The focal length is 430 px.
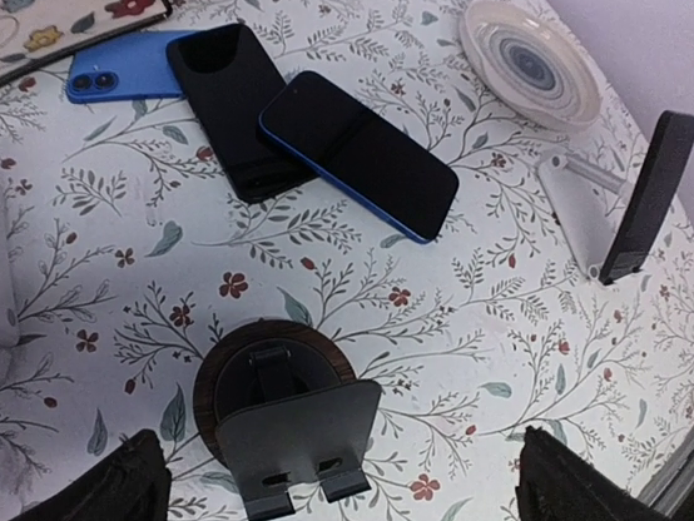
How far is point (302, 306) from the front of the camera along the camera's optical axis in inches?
9.95

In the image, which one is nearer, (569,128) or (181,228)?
(181,228)

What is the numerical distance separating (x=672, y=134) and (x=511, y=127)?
0.528 ft

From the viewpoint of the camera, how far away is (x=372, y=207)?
0.921 ft

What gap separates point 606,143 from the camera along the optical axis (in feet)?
1.370

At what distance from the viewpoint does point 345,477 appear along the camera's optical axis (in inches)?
8.40

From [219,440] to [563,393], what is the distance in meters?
0.252

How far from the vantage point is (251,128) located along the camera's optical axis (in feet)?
0.897

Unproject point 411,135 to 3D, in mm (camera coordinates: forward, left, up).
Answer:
(326, -51, 98)

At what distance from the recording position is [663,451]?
294 millimetres

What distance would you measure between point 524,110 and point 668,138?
151 millimetres

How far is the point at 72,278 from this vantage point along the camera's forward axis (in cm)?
21.6

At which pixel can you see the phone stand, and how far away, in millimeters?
(290, 417), 153 millimeters

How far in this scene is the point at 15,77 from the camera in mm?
238

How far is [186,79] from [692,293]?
548 mm

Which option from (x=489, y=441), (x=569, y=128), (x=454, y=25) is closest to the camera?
(x=489, y=441)

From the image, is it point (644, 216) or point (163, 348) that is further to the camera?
point (644, 216)

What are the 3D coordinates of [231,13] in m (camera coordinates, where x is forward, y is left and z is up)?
(0.323, 0.102, 0.217)
